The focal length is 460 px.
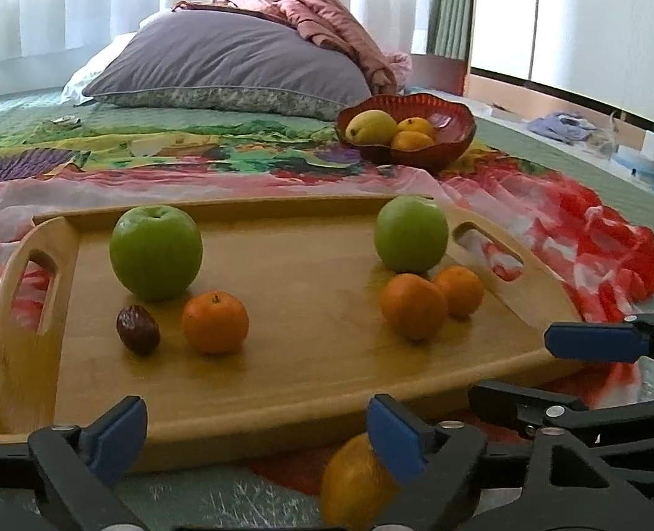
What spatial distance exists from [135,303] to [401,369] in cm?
16.4

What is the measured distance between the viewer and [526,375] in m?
0.233

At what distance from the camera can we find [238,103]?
93.9 cm

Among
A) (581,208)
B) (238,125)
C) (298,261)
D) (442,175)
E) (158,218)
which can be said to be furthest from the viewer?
(238,125)

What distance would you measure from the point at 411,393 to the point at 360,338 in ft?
0.226

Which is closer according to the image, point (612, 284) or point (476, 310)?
point (476, 310)

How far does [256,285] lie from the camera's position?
0.990ft

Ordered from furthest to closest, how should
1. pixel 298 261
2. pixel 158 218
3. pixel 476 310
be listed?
pixel 298 261 → pixel 476 310 → pixel 158 218

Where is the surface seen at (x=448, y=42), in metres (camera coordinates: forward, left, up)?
(1.714, -0.528, 0.922)

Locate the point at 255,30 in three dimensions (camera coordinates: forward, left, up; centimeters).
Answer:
(98.7, 15.2, 56.1)

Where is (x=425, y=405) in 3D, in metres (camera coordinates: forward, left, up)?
(0.207, -0.048, -0.065)

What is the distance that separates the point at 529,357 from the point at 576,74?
4.458 ft

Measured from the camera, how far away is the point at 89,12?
1288 millimetres

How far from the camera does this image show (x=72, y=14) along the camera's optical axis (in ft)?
4.143

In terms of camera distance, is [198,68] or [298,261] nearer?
[298,261]

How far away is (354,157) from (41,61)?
138.3 centimetres

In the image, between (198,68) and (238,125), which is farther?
(198,68)

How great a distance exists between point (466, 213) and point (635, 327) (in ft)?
0.726

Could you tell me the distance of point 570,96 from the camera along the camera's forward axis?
4.116ft

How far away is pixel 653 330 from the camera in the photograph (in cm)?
17.6

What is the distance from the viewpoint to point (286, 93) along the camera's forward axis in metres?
0.928

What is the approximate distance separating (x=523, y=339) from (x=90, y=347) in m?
0.267

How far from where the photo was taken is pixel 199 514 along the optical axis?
0.156 metres
